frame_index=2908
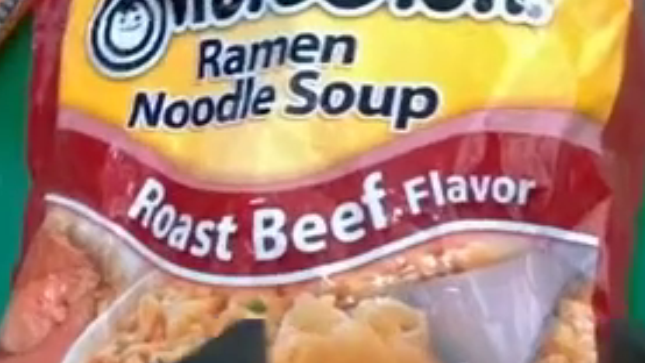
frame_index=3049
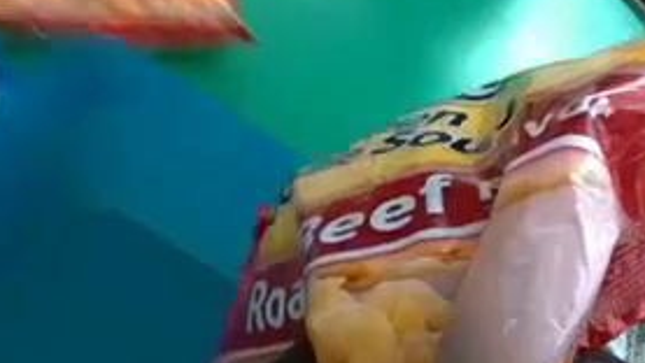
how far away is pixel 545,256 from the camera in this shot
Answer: 6.9 centimetres
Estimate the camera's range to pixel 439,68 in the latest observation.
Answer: 35.3 centimetres
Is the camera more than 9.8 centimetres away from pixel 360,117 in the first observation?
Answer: Yes
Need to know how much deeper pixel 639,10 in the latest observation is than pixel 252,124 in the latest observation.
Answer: 12.2 centimetres
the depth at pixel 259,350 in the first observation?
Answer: 9.5 centimetres
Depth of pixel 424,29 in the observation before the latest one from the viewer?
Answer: 13.4 centimetres
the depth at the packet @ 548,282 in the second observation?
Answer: 6.8 centimetres
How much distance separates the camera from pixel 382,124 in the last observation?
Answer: 32.2 centimetres
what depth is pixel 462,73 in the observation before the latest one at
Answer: 13.0 centimetres
